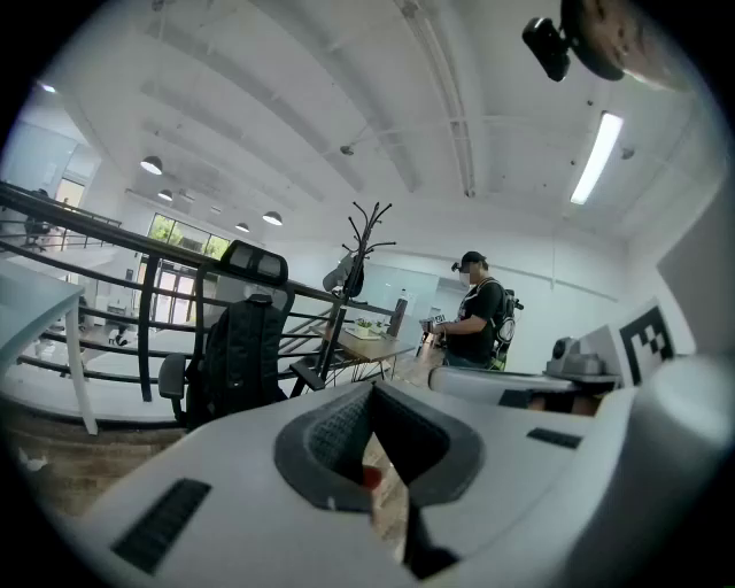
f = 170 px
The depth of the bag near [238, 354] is 52.0 centimetres.
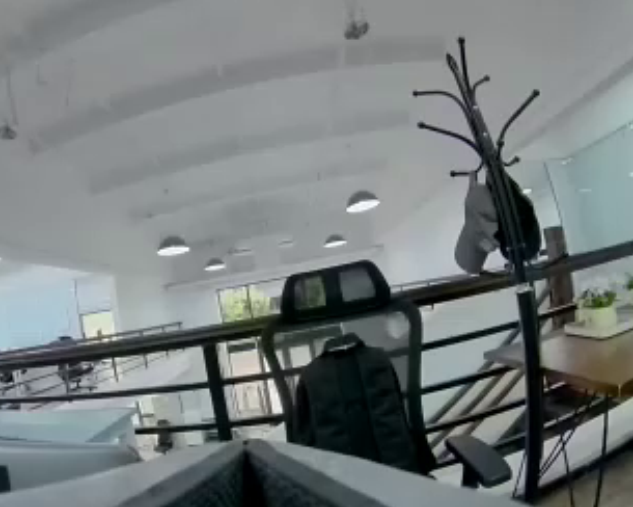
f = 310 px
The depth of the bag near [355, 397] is 69.7 centimetres.
